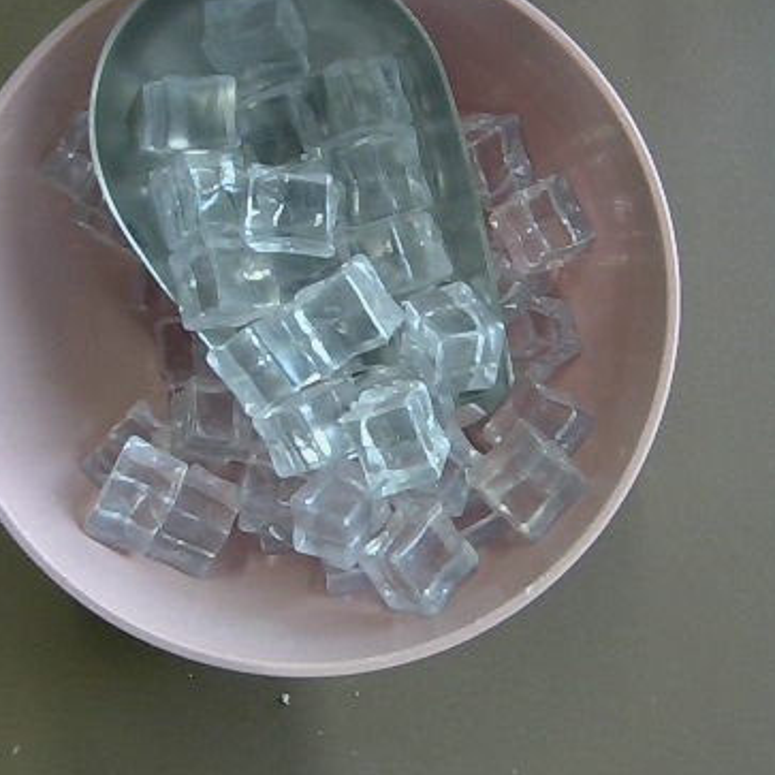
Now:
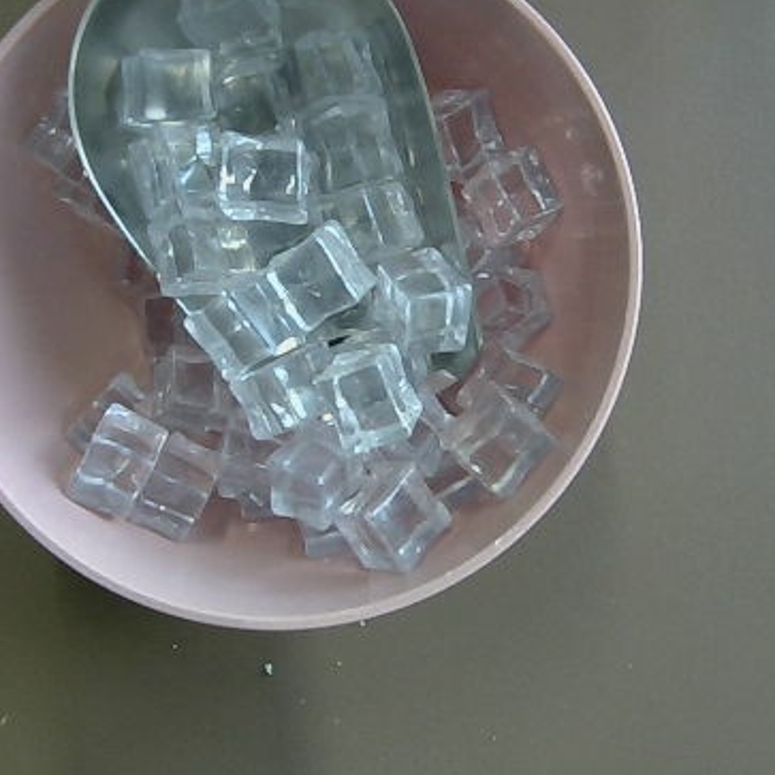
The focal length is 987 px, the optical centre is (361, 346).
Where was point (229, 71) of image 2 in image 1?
[254, 96]
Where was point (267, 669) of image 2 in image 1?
[284, 699]
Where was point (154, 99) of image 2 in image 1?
[177, 127]
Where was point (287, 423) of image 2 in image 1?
[310, 460]
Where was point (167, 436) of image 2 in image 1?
[186, 469]
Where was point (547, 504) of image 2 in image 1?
[580, 551]
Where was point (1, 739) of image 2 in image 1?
[13, 768]
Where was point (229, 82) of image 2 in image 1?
[253, 106]
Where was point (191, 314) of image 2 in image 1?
[213, 349]
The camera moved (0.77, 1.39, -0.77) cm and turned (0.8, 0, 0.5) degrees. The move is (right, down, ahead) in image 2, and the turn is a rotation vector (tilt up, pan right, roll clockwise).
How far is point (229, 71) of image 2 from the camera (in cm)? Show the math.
Match in image 1: (254, 96)
Lens distortion: small
Corrected for the turn = (254, 96) rotated by (-0.8, 0, -0.5) degrees = (252, 112)
Disparity in y = 112 - 71 = 41 px
Pixels from centre = 112 - 346 = -234 px
Depth = (focal length × move down - pixels from centre × move ahead) / disparity = (987 × 1.39 - (-234) × (-0.77)) / 41 = (1371.93 - 180.18) / 41 = 1191.75 / 41 = 29.1 cm
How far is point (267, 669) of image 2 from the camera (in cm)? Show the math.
Match in image 1: (284, 699)
Lens distortion: small
Corrected for the turn = (284, 699) rotated by (-0.8, 0, -0.5) degrees = (287, 715)
Disparity in y = 715 - 669 = 46 px
Pixels from centre = 715 - 346 = 369 px
Depth = (focal length × move down - pixels from centre × move ahead) / disparity = (987 × 1.39 - 369 × (-0.77)) / 46 = (1371.93 - (-284.13)) / 46 = 1656.06 / 46 = 36.0 cm
